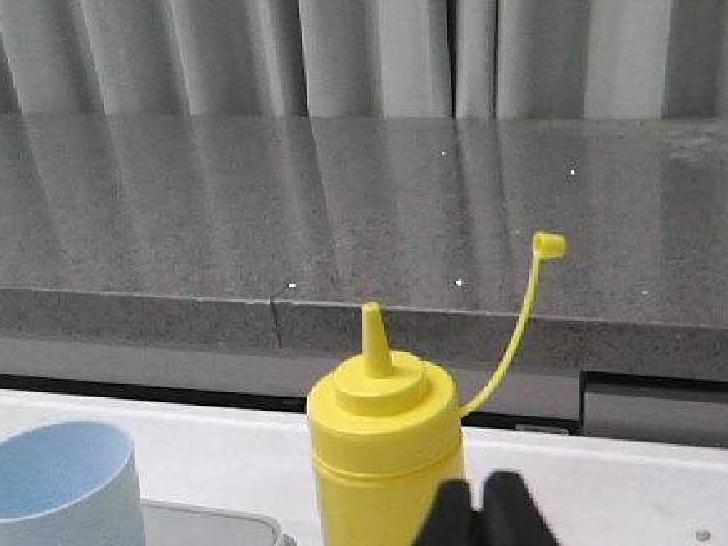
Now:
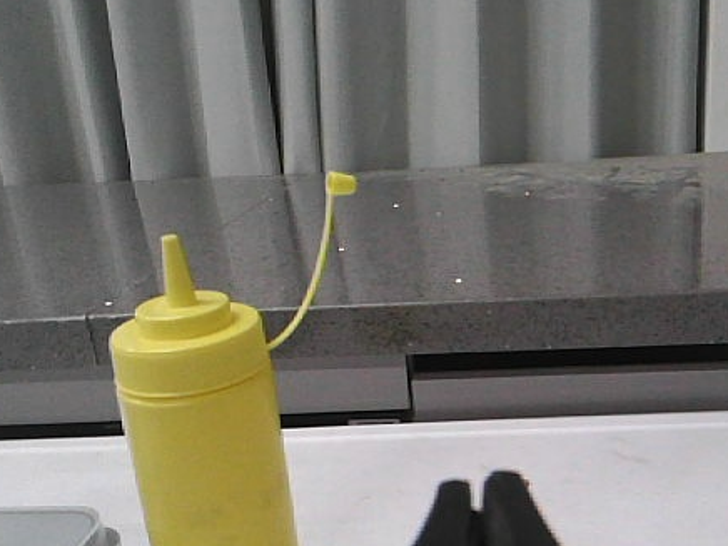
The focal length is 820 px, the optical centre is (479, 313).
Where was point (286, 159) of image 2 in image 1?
[458, 99]
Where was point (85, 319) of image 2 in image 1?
[271, 303]
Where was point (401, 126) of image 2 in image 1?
[580, 69]
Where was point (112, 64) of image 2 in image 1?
out of view
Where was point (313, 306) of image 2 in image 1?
[490, 312]
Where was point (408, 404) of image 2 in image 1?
[578, 416]
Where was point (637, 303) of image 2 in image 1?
out of view
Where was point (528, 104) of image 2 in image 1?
[723, 50]
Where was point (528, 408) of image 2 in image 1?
[708, 434]
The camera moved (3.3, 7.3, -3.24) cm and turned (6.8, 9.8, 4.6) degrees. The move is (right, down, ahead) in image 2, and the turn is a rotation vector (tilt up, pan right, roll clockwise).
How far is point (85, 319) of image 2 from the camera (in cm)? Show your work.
In image 1: (271, 303)
Lens distortion: small
Corrected for the turn = (271, 303) rotated by (-6.8, -9.8, -4.6) degrees = (115, 427)
Parallax in y = 427 - 319 = 108 px
Pixels from centre = 427 - 313 = 114 px
Depth = (focal length × move down - pixels from centre × move ahead) / parallax = (820 × 7.3 - 114 × (-3.24)) / 108 = (5986 - (-369.36)) / 108 = 6355.36 / 108 = 58.8 cm
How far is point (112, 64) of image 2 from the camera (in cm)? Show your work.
In image 1: out of view, so can't triangulate
Depth ≈ 115.6 cm
